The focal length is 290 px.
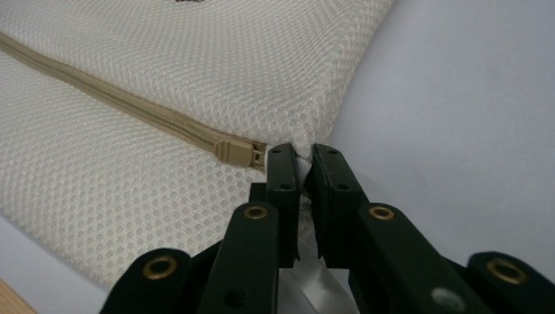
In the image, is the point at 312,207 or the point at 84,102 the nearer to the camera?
the point at 312,207

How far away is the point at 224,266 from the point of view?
5.4cm

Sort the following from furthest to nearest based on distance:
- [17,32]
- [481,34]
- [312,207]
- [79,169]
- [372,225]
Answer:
[17,32], [481,34], [79,169], [312,207], [372,225]

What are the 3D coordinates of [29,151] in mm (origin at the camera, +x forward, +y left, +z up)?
(139, 122, 3)

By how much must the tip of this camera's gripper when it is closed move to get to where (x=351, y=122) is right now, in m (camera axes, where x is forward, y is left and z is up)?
(0.026, -0.027, 0.023)

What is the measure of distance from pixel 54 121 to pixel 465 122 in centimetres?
21.2

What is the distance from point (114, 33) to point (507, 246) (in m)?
0.235

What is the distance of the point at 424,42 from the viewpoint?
15.6cm

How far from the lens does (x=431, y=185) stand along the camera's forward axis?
0.398 ft

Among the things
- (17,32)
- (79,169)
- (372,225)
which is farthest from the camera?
(17,32)

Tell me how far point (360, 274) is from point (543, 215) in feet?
0.311

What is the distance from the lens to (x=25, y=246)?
0.363ft

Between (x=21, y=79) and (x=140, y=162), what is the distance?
0.130m

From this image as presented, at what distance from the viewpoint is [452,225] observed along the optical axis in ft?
0.372

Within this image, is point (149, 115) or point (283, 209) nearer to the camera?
point (283, 209)

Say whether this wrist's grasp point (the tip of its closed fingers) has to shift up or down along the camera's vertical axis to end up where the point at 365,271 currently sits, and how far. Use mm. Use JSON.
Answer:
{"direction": "down", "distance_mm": 21}

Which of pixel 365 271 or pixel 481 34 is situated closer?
pixel 365 271

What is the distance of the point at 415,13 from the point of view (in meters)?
0.166

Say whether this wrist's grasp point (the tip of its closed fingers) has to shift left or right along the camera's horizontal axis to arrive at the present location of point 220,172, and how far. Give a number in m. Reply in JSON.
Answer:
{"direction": "left", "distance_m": 0.031}

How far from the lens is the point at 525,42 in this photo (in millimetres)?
149

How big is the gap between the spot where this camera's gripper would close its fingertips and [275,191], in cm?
3.8

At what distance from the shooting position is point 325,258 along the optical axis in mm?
79

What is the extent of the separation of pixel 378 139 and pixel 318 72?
0.140 feet

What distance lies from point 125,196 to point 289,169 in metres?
0.071

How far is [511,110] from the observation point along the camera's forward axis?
0.133 meters

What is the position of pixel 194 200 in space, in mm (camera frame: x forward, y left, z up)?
(107, 31, -17)

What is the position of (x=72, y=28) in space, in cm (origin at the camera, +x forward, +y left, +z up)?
(18.9, 13.7, 8.6)
